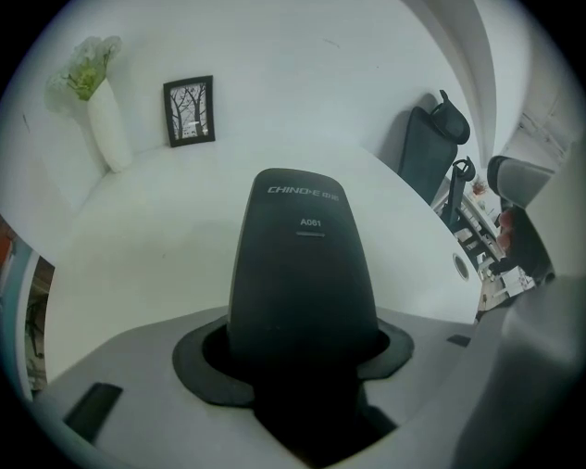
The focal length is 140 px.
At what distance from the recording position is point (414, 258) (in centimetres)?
17.9

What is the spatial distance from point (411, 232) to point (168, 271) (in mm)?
361

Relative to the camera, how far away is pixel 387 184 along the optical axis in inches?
11.50

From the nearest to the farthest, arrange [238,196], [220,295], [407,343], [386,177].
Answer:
[407,343], [220,295], [238,196], [386,177]

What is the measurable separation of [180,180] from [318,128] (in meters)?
0.392

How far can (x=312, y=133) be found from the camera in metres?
0.366

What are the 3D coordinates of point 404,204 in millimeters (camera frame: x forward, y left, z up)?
(258, -247, 67)

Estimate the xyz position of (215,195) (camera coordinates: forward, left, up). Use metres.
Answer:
(0.176, 0.108, 0.055)

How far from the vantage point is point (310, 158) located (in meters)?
0.286

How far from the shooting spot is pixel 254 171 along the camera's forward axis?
220 millimetres

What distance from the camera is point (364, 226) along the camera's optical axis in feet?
0.636

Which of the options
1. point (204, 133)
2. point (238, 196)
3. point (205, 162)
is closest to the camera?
point (238, 196)

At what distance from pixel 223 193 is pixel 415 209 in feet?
1.271

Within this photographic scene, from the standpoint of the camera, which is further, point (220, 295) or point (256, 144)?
point (256, 144)

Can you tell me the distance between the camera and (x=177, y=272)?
0.370 ft

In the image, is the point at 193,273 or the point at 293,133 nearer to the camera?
the point at 193,273

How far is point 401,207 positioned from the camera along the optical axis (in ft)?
0.816

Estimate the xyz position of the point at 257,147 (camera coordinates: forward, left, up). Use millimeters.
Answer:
(275, 78, 192)

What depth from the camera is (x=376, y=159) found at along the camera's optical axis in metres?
0.385

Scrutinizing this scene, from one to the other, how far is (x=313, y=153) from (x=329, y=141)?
0.151 meters

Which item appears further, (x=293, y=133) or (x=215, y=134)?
(x=293, y=133)

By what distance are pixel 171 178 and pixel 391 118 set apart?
71.1cm

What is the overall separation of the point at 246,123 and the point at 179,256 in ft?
1.126
